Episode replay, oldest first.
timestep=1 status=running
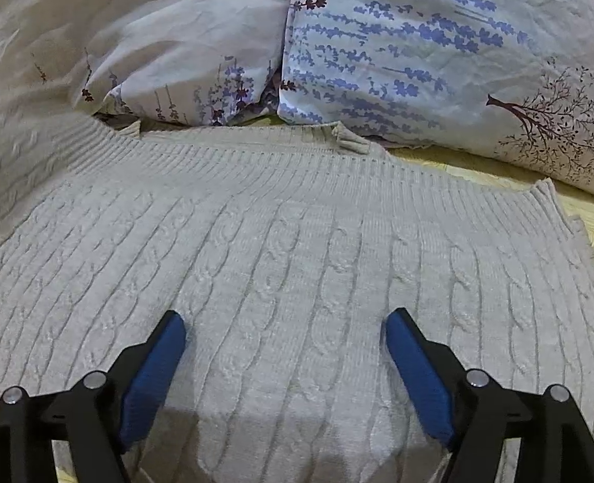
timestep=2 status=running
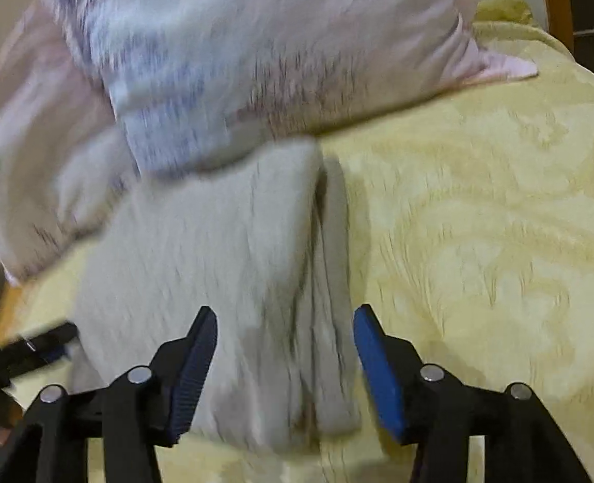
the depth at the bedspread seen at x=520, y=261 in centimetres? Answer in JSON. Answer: {"value_cm": 15.3}
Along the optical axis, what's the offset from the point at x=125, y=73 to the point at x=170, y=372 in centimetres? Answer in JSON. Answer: {"value_cm": -18.2}
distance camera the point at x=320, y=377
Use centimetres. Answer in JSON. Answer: {"value_cm": 15.3}
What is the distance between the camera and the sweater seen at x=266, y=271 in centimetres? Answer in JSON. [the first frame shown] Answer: {"value_cm": 12.8}
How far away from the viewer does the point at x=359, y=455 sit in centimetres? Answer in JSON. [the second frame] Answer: {"value_cm": 13.3}
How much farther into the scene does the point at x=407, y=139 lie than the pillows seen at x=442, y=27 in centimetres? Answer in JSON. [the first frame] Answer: {"value_cm": 6.2}
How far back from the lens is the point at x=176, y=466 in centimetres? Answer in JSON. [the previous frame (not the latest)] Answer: {"value_cm": 7.8}
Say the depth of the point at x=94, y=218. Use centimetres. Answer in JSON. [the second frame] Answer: {"value_cm": 38.6}
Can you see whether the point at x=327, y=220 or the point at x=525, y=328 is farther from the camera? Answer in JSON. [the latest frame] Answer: {"value": "point at x=327, y=220"}
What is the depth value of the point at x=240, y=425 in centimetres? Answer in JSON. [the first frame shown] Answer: {"value_cm": 8.8}
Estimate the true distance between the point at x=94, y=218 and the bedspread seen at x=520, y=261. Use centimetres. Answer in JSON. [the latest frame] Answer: {"value_cm": 48.2}
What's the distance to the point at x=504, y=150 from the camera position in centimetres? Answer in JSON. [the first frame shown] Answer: {"value_cm": 19.9}
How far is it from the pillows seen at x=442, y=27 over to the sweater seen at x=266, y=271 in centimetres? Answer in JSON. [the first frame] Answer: {"value_cm": 18.1}
